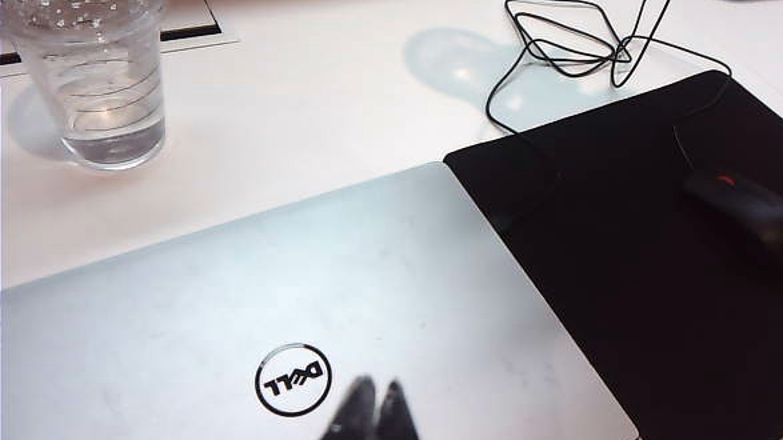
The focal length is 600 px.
**Tell me the gap between the fingertips and the laptop.
[a] 18 cm [b] 28 cm [c] 11 cm [d] 7 cm**
b

